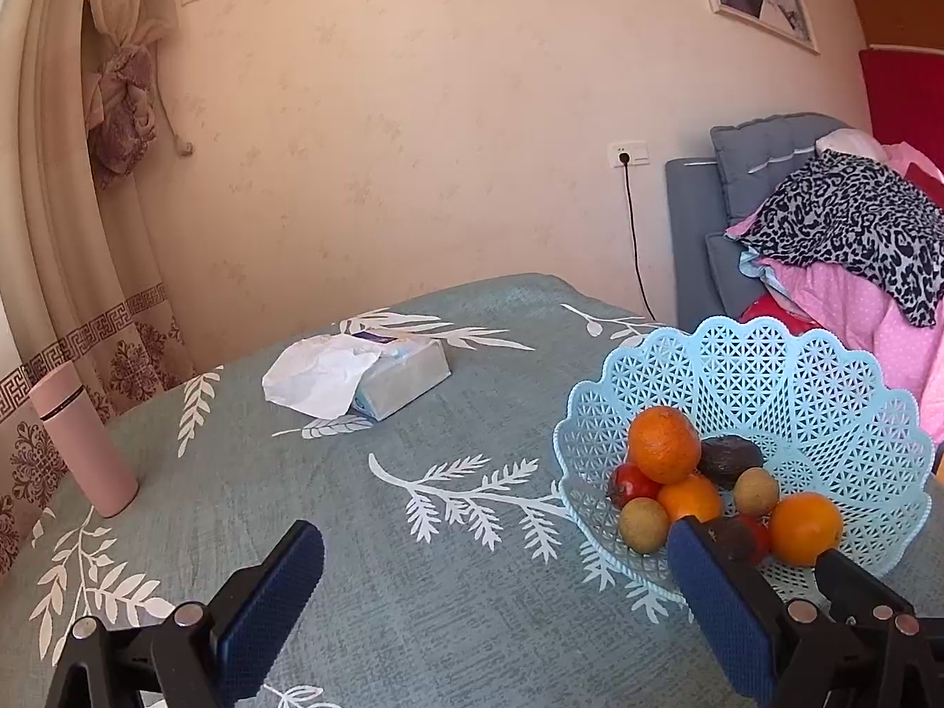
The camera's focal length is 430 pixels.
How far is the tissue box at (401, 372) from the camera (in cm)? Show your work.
Physical size ≈ 6.3 cm
Endpoints: (400, 409), (403, 338)
Apparent size = √((403 − 400)² + (409 − 338)²) = 71 px
Depth = focal length × physical size ÷ apparent size = 430 × 6.3 ÷ 71 = 38.2 cm
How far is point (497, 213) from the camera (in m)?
1.229
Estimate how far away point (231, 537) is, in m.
0.268
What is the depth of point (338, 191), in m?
1.031
